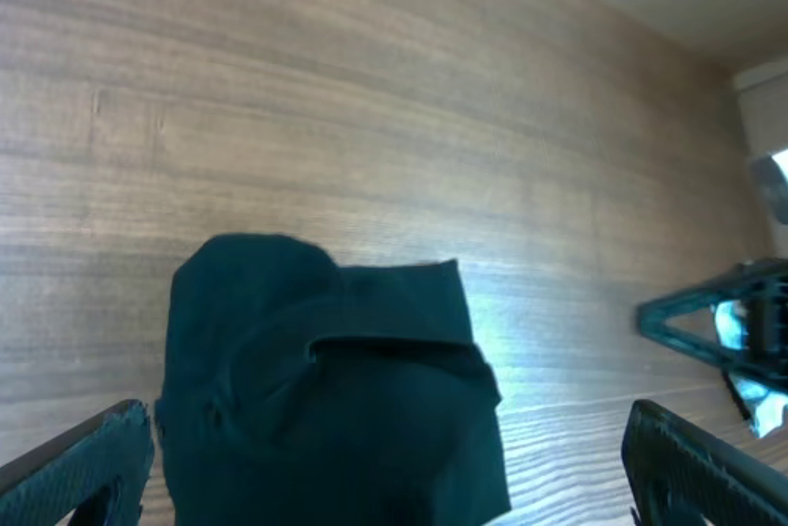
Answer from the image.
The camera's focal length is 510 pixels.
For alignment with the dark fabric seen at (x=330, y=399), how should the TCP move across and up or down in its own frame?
3.7 cm to the left and 14.9 cm down
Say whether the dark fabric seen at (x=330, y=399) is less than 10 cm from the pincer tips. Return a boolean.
False
